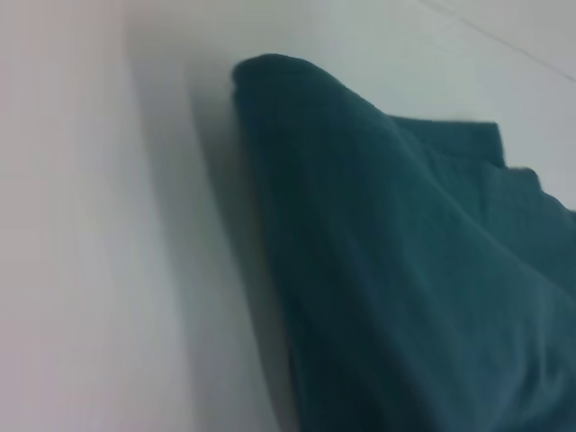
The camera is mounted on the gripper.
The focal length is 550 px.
Query: In three-dimensional space, how far apart are the spot at pixel <231, 290> and the pale table located at <109, 226>?
Result: 1.9 in
Query: Can you tell how far the spot at pixel <130, 346> is from the camera?
Result: 6.7 in
Query: How far apart, point to point, are the spot at pixel <175, 309> and the spot at pixel <121, 30>?
Result: 4.1 in
Query: In this picture, how far from the camera is the pale table located at <109, 226>?
Result: 6.9 in
Query: Please report the distance between the lens and the spot at pixel <231, 290>.
Result: 7.8 in
Query: For this image, determine the depth of the spot at pixel <175, 309>.
Result: 7.2 in
Query: i need the depth for the spot at pixel <240, 362>
Result: 7.5 in
Query: Distance of the spot at pixel <130, 346> relative to the spot at pixel <560, 147>?
Result: 14.7 in
